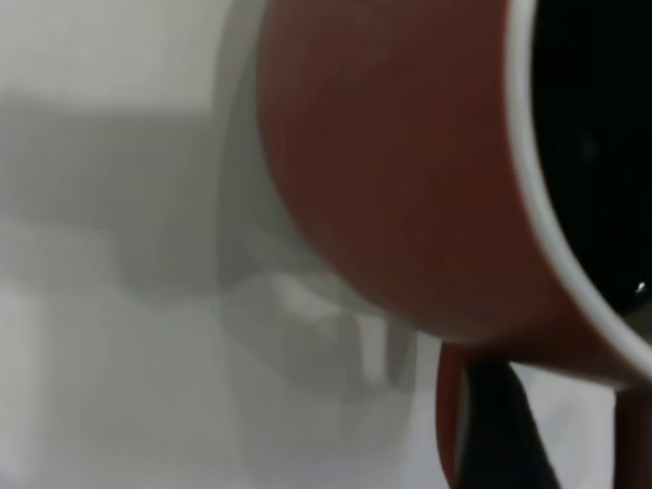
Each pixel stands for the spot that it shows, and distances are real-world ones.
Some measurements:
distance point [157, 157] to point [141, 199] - 0.4 inches
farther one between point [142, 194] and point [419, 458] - point [419, 458]
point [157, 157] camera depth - 6.4 inches
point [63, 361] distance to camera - 6.4 inches
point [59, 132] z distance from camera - 6.2 inches
